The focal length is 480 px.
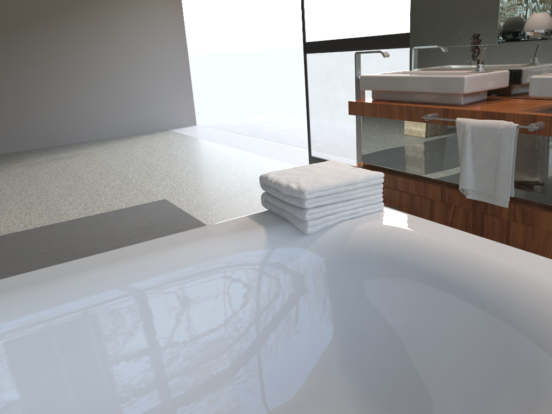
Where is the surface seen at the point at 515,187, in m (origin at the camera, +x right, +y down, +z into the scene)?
(1.08, -0.06, 2.16)

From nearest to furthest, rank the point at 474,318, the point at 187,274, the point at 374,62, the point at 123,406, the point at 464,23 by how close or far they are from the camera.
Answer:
the point at 474,318
the point at 123,406
the point at 187,274
the point at 464,23
the point at 374,62

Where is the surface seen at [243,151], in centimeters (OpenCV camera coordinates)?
(-35, -56, 526)

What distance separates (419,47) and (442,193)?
1.04 meters

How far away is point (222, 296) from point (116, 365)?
335mm

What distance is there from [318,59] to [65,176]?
12.2 ft

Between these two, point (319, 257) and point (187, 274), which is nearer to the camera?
point (187, 274)

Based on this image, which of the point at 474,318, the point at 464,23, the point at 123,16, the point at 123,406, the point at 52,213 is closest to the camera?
the point at 474,318

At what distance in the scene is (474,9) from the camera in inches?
101

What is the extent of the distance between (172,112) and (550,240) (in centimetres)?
617

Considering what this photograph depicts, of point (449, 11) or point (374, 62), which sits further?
point (374, 62)

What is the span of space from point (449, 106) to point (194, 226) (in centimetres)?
166

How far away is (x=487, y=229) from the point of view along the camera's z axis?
7.46 ft

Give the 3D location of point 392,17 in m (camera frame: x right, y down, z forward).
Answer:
(1.32, -2.10, 5.44)

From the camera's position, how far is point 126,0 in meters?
6.63

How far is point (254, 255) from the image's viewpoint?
4.72 ft

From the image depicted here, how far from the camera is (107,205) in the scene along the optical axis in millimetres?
3647

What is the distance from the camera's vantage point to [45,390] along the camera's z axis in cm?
115

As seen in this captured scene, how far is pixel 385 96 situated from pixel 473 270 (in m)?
1.81

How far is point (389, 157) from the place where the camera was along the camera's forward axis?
9.17 ft

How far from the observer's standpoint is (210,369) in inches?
52.4

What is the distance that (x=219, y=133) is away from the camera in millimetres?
6572
